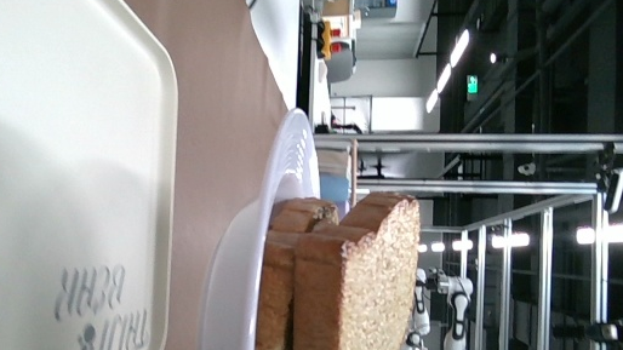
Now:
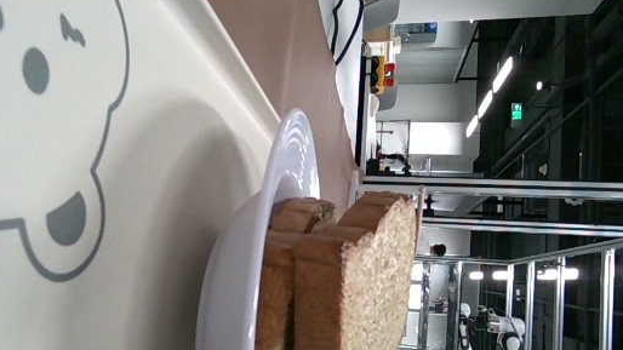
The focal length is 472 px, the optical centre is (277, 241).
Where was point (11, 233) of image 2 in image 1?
out of view
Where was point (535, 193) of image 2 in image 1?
[465, 147]
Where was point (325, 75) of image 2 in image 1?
[233, 15]
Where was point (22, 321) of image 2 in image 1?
out of view
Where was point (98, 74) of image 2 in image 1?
out of view
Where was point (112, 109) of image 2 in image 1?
out of view
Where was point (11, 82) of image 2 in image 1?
out of view
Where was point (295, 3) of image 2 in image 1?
out of view
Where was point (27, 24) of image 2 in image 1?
out of view
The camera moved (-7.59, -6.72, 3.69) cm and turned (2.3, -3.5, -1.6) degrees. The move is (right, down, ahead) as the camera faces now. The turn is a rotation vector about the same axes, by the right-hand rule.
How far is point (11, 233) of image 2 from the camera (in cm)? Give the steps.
Same point in image 1: out of view, so can't triangulate
Estimated depth ≈ 11.0 cm
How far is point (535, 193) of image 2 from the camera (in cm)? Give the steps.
Same point in image 1: (465, 147)
Lens distortion: small
Without the rotation = (465, 147) rotated by (-2.3, 3.5, 1.6) degrees = (500, 170)
Disparity in x = 500 - 535 = -35 px
Pixels from centre = 500 - 277 = 223 px
Depth = (focal length × move right - pixels from centre × move ahead) / disparity = (472 × (-7.59) - 223 × 3.69) / (-35) = (-3582.48 - 822.87) / (-35) = -4405.35 / (-35) = 125.9 cm
